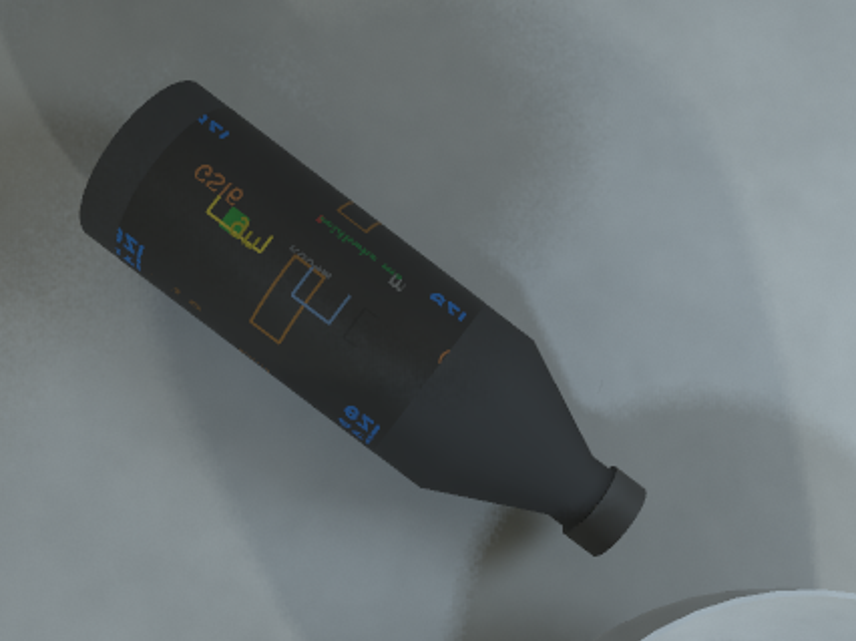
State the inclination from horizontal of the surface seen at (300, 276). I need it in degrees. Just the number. 12
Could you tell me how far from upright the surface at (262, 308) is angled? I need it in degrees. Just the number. 50
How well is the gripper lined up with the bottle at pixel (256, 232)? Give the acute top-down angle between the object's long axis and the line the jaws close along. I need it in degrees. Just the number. 37
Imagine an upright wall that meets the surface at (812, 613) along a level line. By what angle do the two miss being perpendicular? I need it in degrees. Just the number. 76
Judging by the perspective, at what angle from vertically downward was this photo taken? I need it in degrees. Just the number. 16
